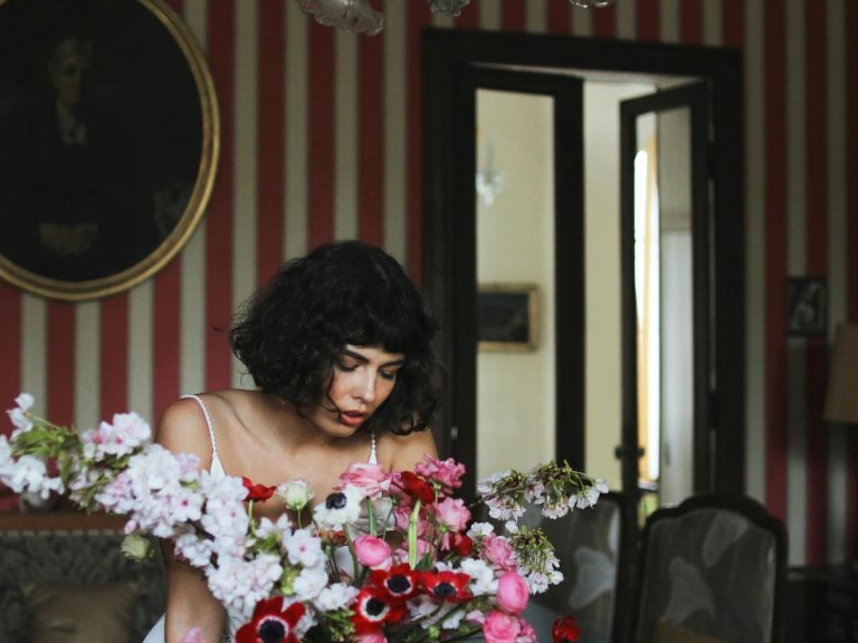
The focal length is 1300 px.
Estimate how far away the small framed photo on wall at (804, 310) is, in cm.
515.2
